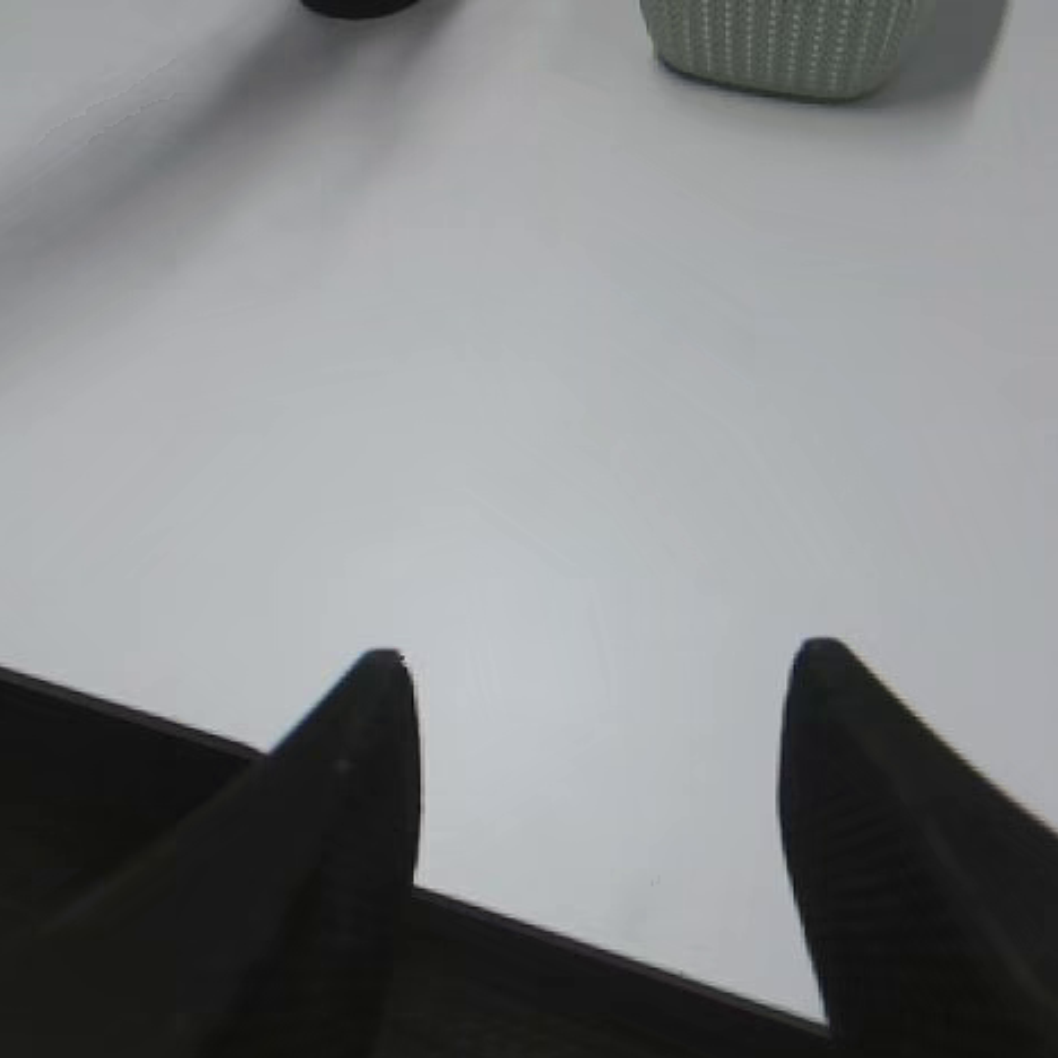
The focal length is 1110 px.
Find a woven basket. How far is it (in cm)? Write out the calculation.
Location: (833, 50)
Edges: (656, 49), (905, 49)
Size in the image = 905 - 656 = 249 px
Actual size ~ 11.4 cm
Depth = focal length * actual size / size in the image = 1110 * 11.4 / 249 = 50.8 cm
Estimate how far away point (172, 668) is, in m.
0.370
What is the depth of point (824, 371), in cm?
43.2
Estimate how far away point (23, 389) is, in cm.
44.0
